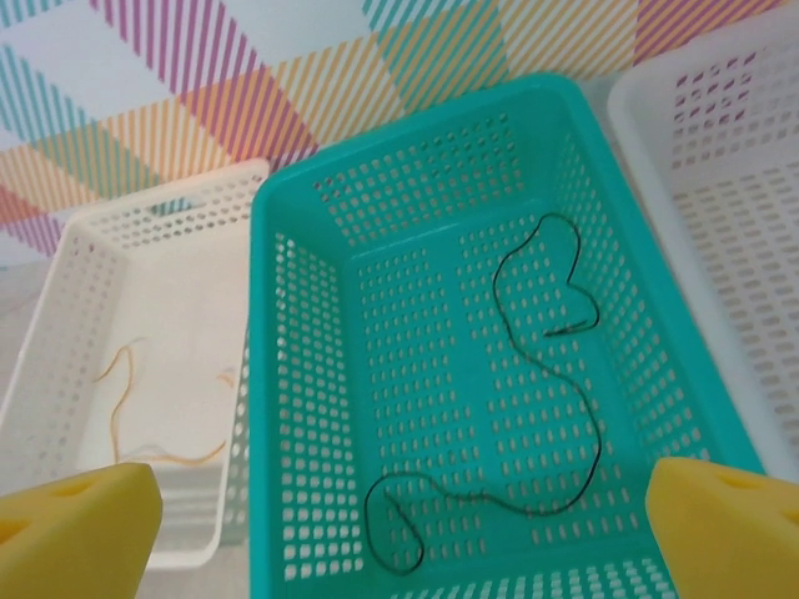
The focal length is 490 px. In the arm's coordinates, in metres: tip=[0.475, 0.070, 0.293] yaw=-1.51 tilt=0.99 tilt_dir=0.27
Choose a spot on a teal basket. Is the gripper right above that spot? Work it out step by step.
Teal basket: pixel (387, 368)
Going straight down, the gripper lands at: (527, 541)
Error right in the picture ≈ -0.096 m
Error up in the picture ≈ 0.131 m
Picture right, in the arm's axes = (cos(yaw), sin(yaw)) = (cos(-1.51), sin(-1.51)) = (0.061, -0.998)
Picture up, in the arm's axes = (-sin(yaw), cos(yaw)) = (0.998, 0.061)
Move = error right × picture right + error up × picture up = -0.096 × (0.061, -0.998) + 0.131 × (0.998, 0.061) = (0.125, 0.104) m
Target = tip + move = (0.475, 0.070) + (0.125, 0.104) = (0.600, 0.174) m
Length of the move = √(0.125² + 0.104²) = 0.163 m
Lined up (within 0.02 m)? 0.163 ≥ 0.02, so no
